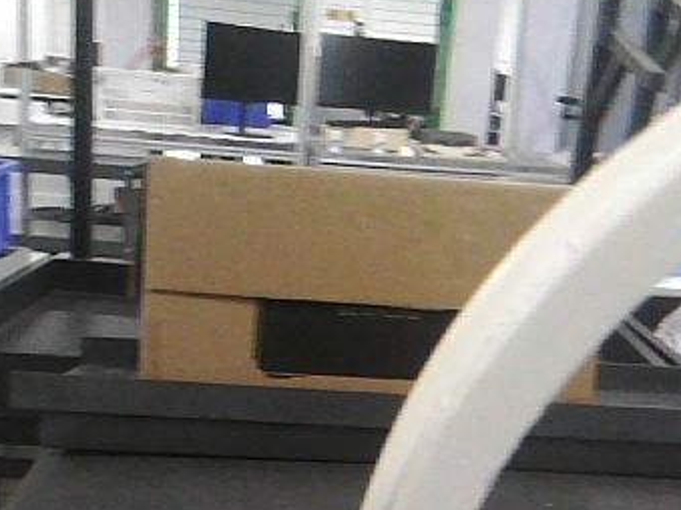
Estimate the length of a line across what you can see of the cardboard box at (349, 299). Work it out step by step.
Physical size ≈ 21.1 cm
Opposite edges: (344, 387), (357, 171)
Size in pixels = sqrt((357 - 344)^2 + (387 - 171)^2) = 216 px
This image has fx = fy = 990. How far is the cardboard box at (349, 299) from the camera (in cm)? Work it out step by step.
Distance = focal length * physical size / size in pixels = 990 * 21.1 / 216 = 96.7 cm
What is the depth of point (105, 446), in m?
0.972
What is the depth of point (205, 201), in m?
0.930
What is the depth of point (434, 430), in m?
0.085
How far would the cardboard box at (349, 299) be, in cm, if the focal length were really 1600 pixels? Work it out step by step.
Distance = focal length * physical size / size in pixels = 1600 * 21.1 / 216 = 156.3 cm
